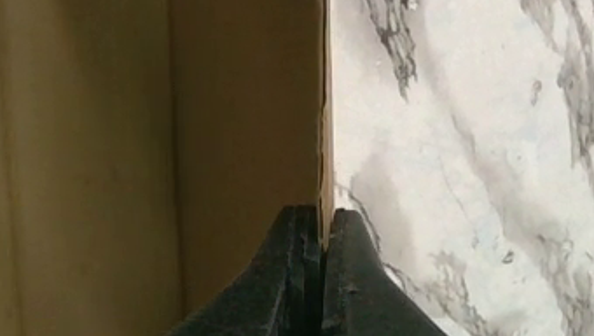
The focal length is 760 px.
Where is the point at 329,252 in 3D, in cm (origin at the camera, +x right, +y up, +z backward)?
(0.5, -1.3, -11.8)

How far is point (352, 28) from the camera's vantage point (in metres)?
0.289

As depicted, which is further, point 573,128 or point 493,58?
point 573,128

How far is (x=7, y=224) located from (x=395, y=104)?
0.501 feet

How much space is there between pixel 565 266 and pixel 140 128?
0.793ft

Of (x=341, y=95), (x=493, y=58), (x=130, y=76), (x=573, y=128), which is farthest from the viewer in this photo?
(x=573, y=128)

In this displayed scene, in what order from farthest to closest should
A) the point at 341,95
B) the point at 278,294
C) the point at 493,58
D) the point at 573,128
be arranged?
the point at 573,128 > the point at 493,58 > the point at 341,95 > the point at 278,294

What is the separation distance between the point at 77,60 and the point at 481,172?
0.188m

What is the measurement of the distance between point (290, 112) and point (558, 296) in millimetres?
260

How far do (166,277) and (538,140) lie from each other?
0.197m

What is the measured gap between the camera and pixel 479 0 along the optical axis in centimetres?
32.4

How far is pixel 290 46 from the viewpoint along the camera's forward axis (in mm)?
169

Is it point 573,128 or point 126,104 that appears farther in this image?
point 573,128

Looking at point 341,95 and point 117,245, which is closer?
point 117,245

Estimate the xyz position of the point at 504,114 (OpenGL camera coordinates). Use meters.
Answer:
(0.095, 0.025, -0.342)

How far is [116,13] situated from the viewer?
232mm

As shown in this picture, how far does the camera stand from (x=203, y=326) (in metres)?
0.090

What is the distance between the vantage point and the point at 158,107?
0.242m

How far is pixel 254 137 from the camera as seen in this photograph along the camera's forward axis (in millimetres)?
190

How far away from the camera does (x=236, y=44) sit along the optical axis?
19.5 centimetres

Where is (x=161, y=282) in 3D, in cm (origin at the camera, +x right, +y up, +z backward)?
(-4.3, -3.7, -25.1)

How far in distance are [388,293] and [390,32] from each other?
214mm

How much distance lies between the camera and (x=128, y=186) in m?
0.242
